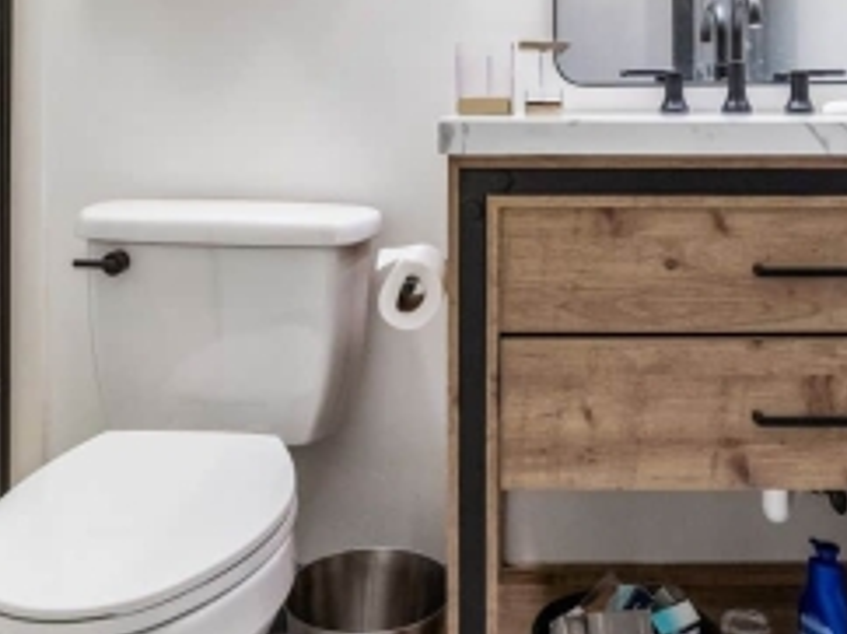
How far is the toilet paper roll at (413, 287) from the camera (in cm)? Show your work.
Endpoints: (409, 245), (409, 331)
Physical span: about 12.1 cm
Span in pixels = 331 - 245 = 86 px
Focal length: about 890 px
Depth = focal length * physical span / span in pixels = 890 * 12.1 / 86 = 125.2 cm
